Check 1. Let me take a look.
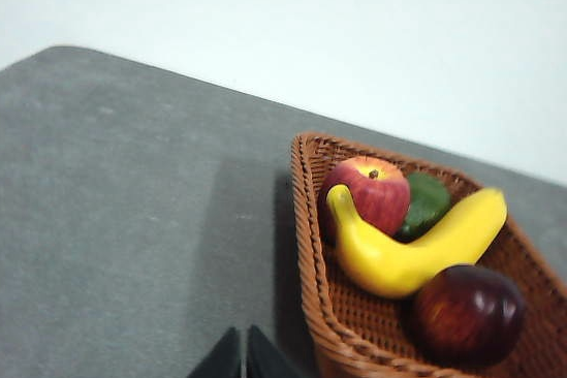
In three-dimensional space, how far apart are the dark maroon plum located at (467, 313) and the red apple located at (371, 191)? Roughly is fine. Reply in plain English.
About 4 inches apart.
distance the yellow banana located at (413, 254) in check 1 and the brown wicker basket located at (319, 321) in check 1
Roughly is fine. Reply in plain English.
About 5 inches, straight-line.
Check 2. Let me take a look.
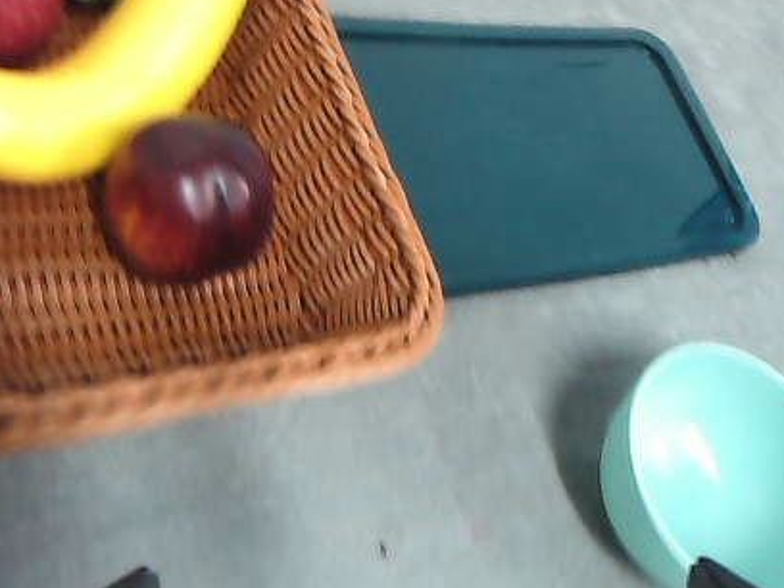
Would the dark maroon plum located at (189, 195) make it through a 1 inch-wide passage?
No
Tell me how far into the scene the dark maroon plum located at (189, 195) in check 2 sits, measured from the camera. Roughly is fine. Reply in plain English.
I'd say 12 inches.
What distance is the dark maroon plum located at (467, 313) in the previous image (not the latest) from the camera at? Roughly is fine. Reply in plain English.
Roughly 11 inches.
